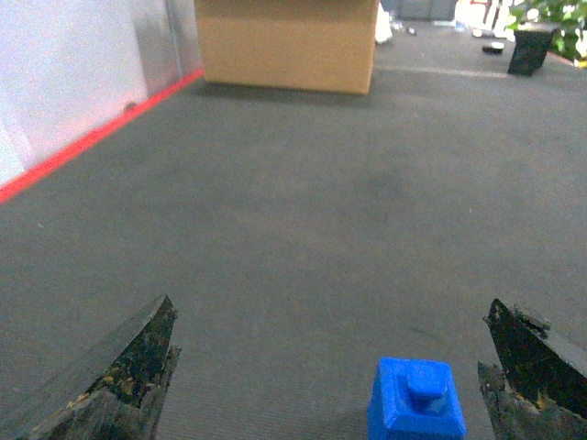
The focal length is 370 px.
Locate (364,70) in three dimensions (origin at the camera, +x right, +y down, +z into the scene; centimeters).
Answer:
(15.8, -40.4, 93.6)

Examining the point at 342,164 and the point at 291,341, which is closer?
the point at 291,341

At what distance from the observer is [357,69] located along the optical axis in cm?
93.8

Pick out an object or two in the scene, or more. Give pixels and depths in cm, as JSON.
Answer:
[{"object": "blue block", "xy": [415, 400], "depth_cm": 21.3}]

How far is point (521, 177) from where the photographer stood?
61.6 cm

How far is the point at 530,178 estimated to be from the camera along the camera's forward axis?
61.4 centimetres

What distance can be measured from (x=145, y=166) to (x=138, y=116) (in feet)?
0.858

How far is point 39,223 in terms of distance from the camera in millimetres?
477

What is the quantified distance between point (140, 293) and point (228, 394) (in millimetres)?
152

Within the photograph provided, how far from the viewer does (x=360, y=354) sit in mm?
325

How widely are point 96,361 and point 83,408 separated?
1.1cm

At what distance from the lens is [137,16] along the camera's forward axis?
85.1 cm

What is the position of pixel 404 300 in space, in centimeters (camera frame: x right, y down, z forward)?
(10.4, 7.2, 37.7)

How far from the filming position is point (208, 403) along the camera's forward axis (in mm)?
285

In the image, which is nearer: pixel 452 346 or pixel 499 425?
pixel 499 425

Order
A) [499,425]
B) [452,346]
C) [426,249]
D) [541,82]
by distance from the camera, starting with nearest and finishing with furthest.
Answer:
[499,425], [452,346], [426,249], [541,82]

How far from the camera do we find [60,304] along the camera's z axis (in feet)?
1.193

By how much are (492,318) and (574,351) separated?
0.077ft
